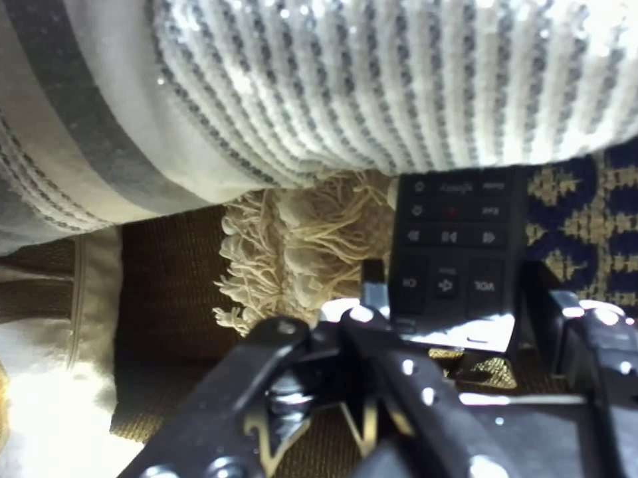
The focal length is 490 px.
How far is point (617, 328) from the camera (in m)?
0.121
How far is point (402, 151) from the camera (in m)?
0.145
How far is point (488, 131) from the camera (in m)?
0.121
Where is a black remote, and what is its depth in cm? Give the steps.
Location: (458, 236)
Edges: (392, 248), (521, 261)
Apparent span = sqrt((521 - 392)^2 + (261 - 248)^2) = 130 px
Physical span: about 4.3 cm
Depth = focal length * physical span / apparent span = 490 * 4.3 / 130 = 16.2 cm
